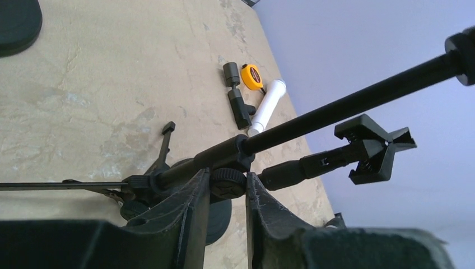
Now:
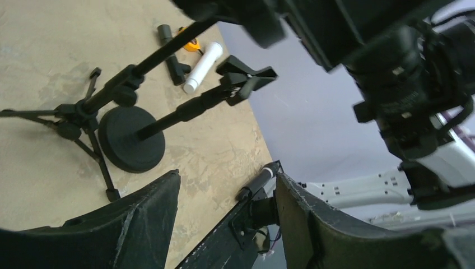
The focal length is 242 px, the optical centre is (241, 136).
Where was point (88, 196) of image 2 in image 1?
out of view
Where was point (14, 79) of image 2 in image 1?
[76, 132]
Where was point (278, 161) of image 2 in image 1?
[339, 214]
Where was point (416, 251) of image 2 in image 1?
on the gripper
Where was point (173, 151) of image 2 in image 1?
[238, 211]
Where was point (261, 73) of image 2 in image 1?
[398, 138]
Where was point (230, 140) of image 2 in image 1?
[293, 192]
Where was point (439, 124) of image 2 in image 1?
out of view
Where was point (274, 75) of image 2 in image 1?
[413, 141]
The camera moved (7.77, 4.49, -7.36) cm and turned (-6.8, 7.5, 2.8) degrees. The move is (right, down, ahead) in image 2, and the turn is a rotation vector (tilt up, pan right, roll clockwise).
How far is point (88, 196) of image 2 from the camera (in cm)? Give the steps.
In image 1: out of view, so can't triangulate
Depth by eye: about 29.8 cm
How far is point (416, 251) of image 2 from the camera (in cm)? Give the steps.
In image 1: it moves with the camera, so can't triangulate
Depth by eye: about 3.6 cm
